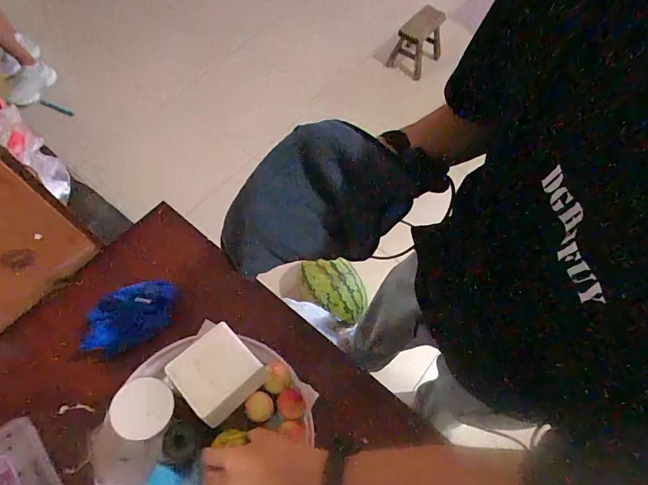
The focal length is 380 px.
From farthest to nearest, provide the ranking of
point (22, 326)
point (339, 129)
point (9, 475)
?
1. point (22, 326)
2. point (9, 475)
3. point (339, 129)

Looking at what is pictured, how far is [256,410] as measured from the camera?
603 millimetres

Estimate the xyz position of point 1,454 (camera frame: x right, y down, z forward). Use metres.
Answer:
(-0.476, 0.313, 0.559)

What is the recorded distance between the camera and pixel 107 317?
2.179 ft

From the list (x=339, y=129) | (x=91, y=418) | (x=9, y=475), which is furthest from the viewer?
(x=91, y=418)

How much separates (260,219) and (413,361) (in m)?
1.120

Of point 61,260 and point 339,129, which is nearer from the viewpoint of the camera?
point 339,129

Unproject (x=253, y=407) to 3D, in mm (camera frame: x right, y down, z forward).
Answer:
(-112, 264, 603)

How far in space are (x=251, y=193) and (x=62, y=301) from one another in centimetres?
60.8

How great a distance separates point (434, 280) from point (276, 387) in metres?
0.310

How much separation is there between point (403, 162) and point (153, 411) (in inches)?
19.39

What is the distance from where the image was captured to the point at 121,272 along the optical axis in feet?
2.700

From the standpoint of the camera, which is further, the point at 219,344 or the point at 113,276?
the point at 113,276

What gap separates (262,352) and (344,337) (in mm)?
735

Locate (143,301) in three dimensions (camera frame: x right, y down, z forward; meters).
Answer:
(-0.321, 0.105, 0.677)

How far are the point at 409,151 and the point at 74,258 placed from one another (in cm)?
67.3

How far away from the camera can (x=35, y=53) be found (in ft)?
5.860

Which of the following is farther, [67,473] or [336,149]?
[67,473]

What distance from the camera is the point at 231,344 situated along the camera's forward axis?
0.604m

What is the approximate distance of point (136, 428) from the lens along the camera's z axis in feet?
1.764

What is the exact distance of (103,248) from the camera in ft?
2.554

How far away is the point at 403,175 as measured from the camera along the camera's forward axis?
1.475 feet

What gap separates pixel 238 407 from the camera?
0.596 metres
